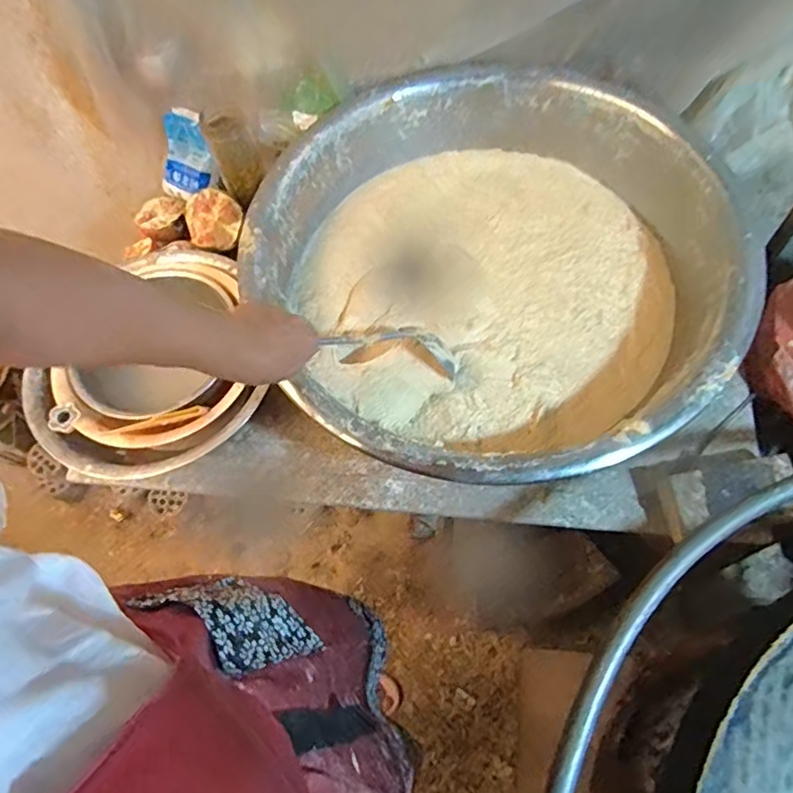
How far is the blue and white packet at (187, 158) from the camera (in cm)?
90.3
